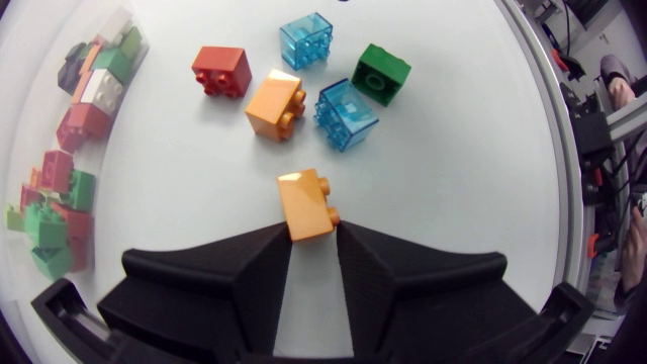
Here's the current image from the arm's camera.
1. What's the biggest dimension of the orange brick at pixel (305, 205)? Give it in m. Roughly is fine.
0.03
